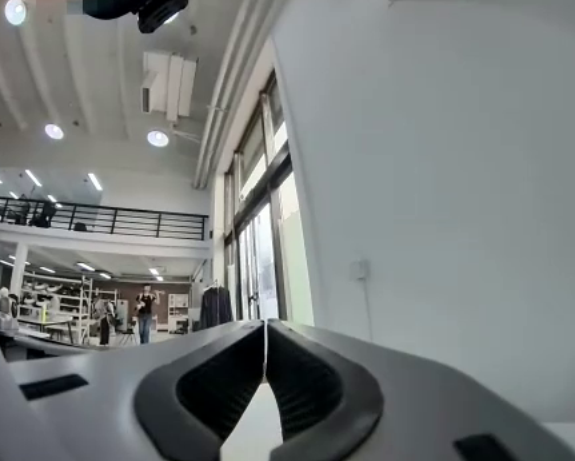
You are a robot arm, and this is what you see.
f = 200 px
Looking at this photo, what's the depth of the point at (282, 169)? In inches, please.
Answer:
Its depth is about 87.6 in.
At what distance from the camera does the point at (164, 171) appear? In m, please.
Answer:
Depth: 4.938 m.
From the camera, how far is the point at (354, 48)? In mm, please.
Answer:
Its depth is about 898 mm.
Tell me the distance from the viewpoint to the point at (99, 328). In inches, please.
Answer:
The depth is 138.8 in.
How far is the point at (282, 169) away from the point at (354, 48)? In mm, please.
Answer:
The distance is about 1448 mm.
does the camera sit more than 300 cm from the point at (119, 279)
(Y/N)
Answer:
Y
